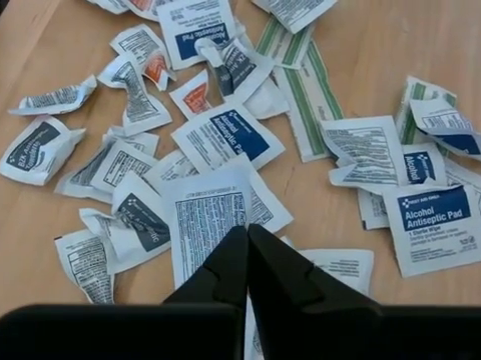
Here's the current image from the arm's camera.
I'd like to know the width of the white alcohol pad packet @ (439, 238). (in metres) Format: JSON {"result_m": 0.049}
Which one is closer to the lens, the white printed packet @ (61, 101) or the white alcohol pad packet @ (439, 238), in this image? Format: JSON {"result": "white alcohol pad packet"}
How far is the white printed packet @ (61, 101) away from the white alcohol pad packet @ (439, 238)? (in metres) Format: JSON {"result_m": 0.247}
